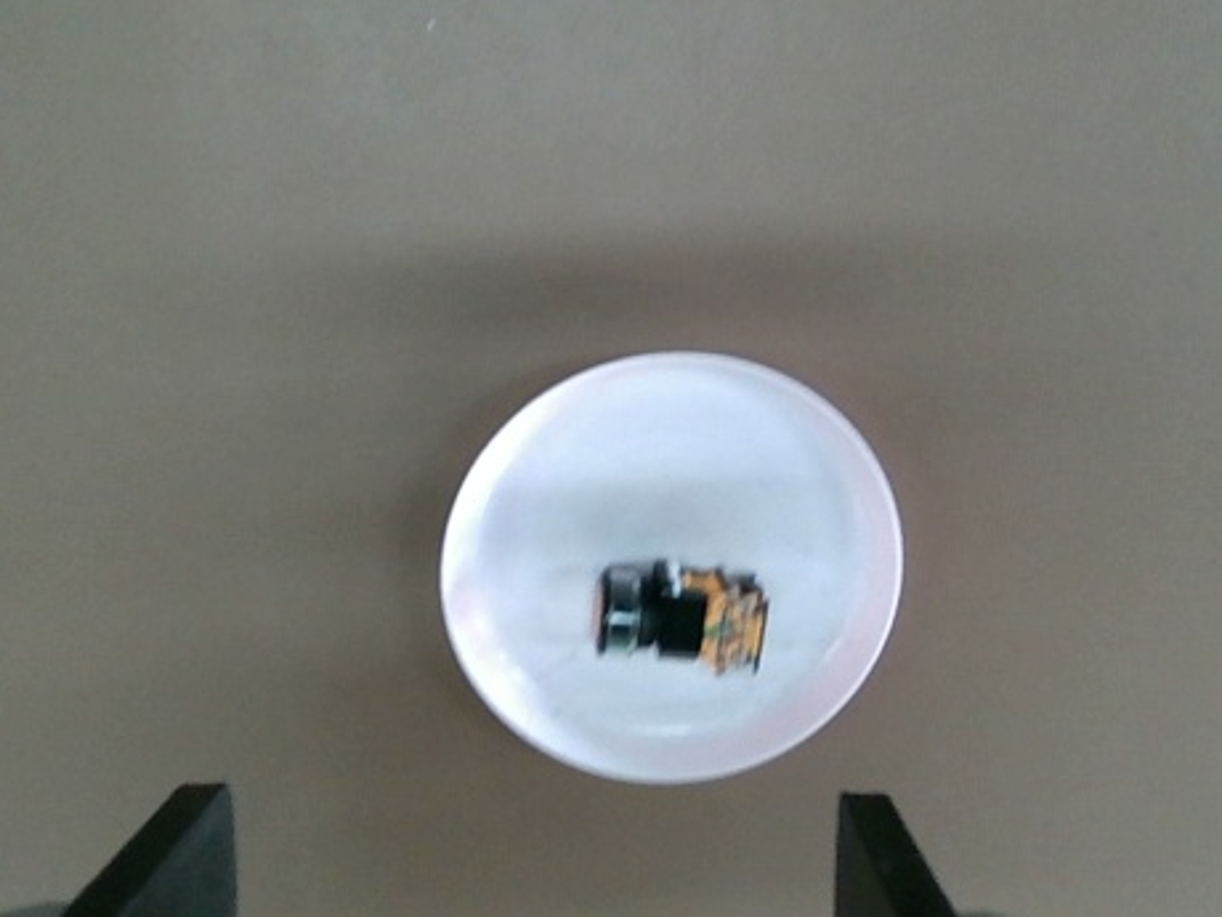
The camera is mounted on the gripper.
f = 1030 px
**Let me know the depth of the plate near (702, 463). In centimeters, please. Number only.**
41.6

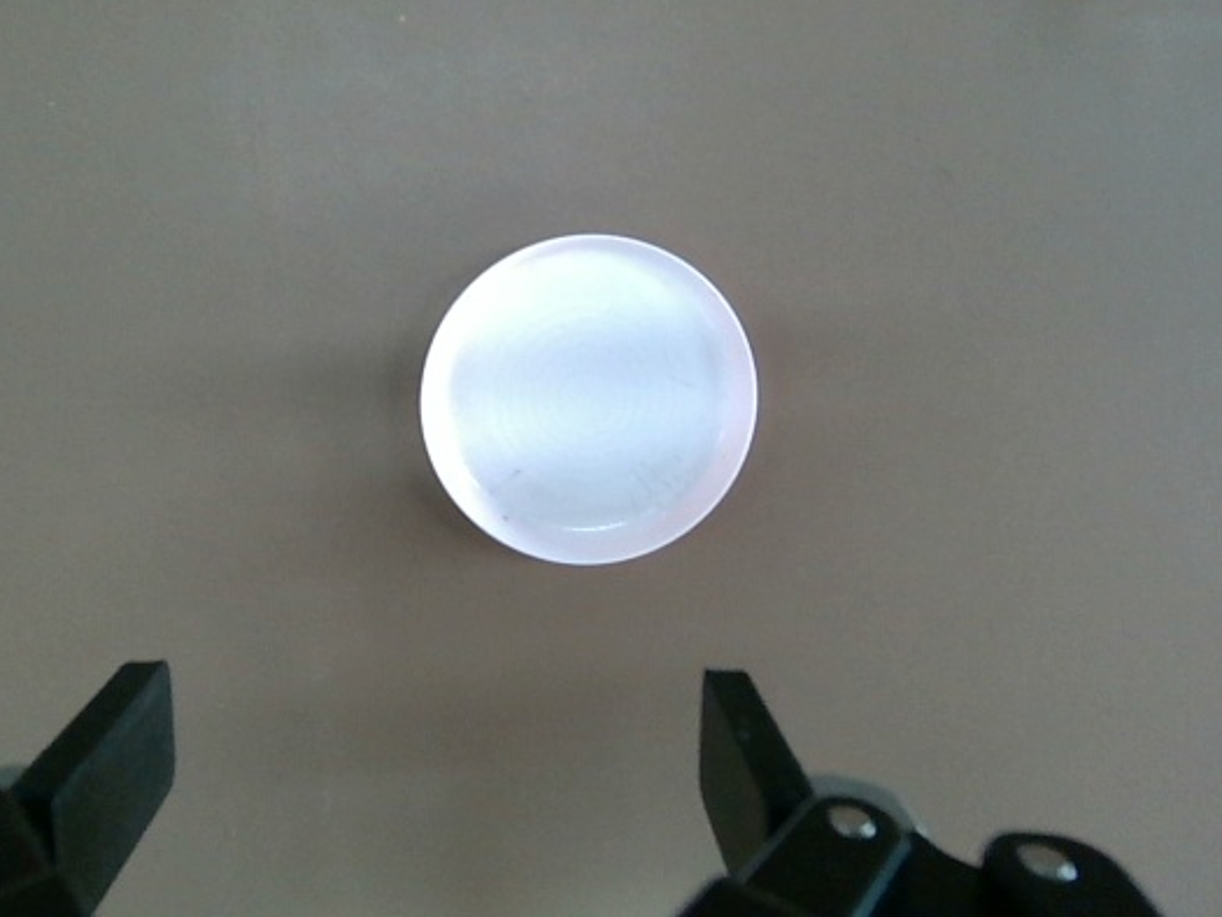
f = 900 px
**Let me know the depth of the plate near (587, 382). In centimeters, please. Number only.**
50.8

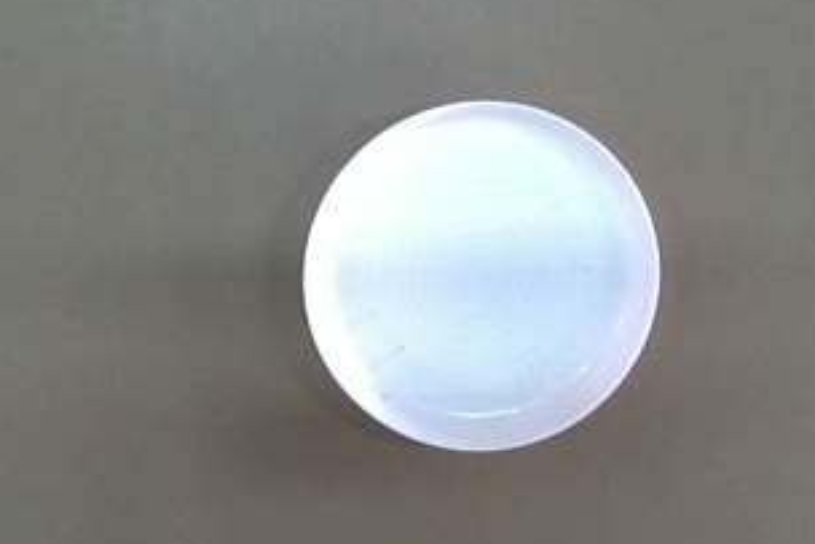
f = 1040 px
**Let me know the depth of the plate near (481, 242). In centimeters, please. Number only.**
55.1

